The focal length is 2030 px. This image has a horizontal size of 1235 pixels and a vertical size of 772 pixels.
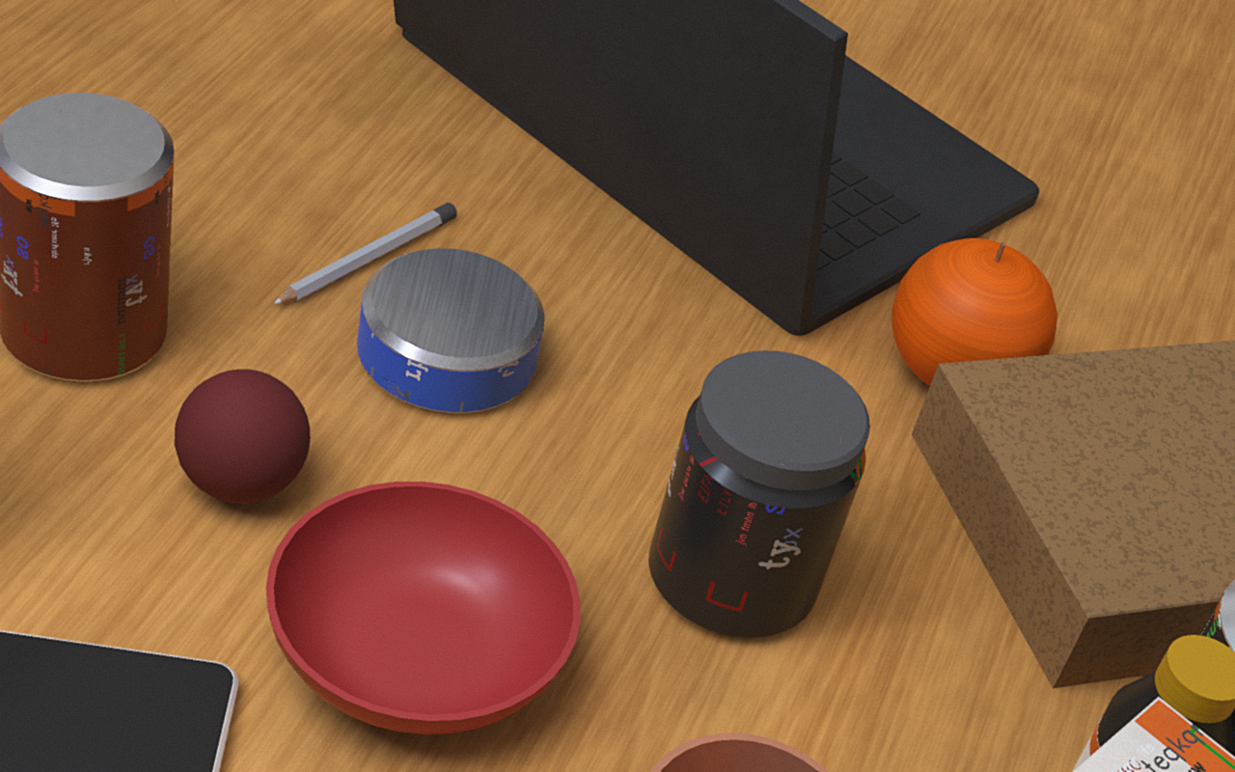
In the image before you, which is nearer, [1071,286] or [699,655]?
[699,655]

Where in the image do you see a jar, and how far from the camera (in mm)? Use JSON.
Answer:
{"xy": [758, 493], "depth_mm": 802}

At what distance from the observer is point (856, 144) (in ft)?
3.713

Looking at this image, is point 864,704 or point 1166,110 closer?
point 864,704

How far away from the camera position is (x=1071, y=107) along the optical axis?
1224 millimetres

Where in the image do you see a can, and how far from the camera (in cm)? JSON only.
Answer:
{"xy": [84, 235], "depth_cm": 84.3}

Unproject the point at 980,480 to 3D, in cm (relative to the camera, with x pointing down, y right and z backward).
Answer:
(4.3, 16.4, -91.7)

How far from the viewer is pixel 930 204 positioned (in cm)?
110.2

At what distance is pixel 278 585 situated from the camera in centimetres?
80.0

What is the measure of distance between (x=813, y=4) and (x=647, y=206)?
0.275m

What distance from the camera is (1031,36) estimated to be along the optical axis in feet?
4.193

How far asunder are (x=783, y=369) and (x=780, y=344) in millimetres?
178

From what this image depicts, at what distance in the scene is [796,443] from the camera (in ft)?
2.627

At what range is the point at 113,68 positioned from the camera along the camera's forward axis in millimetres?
1080

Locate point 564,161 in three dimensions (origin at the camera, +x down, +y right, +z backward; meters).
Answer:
(-0.121, -0.028, -1.091)

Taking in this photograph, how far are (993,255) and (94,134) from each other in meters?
0.420

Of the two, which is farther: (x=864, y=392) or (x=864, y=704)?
(x=864, y=392)

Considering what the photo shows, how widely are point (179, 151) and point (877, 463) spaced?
0.389 metres

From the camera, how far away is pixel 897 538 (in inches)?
36.36
